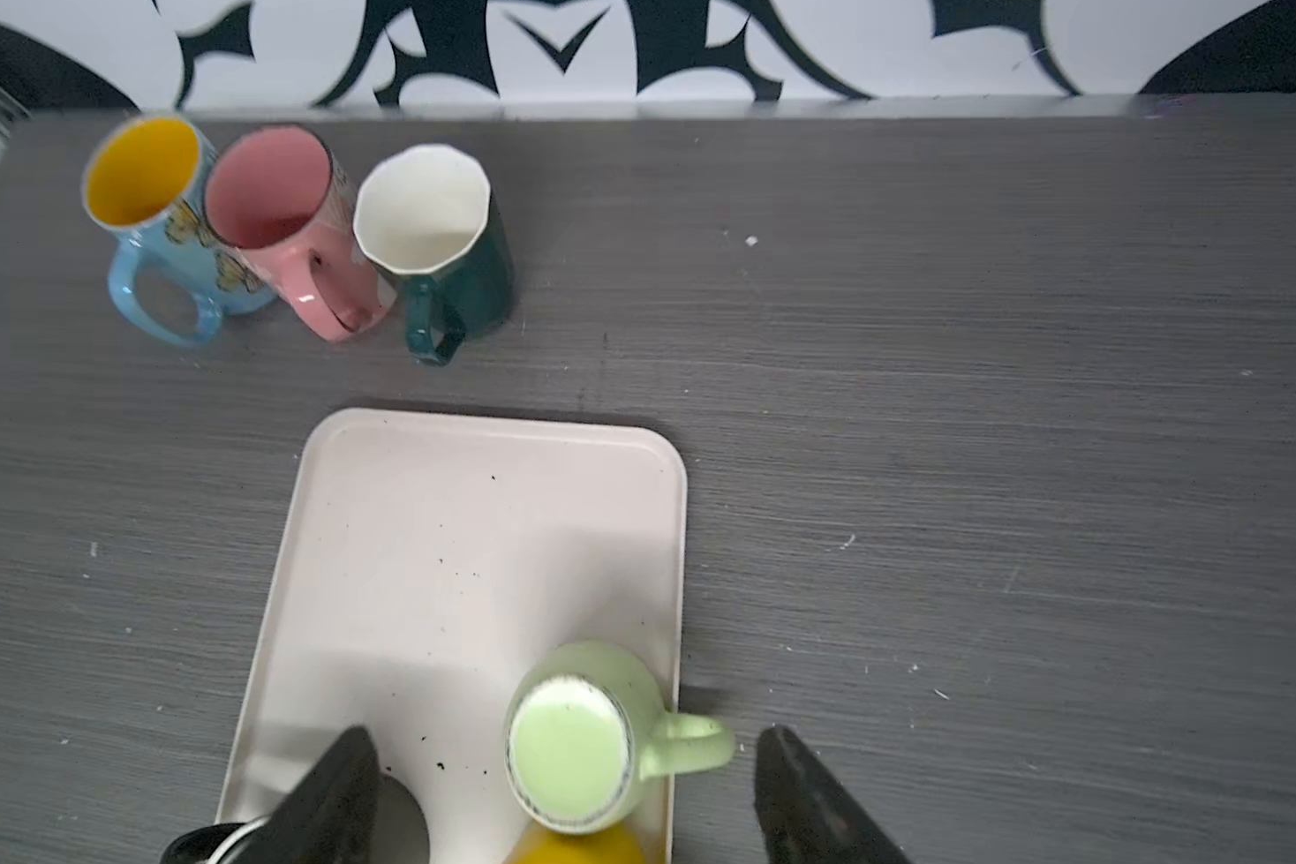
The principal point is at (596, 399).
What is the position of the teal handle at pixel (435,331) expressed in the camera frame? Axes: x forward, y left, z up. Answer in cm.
(35.3, 7.7, 4.7)
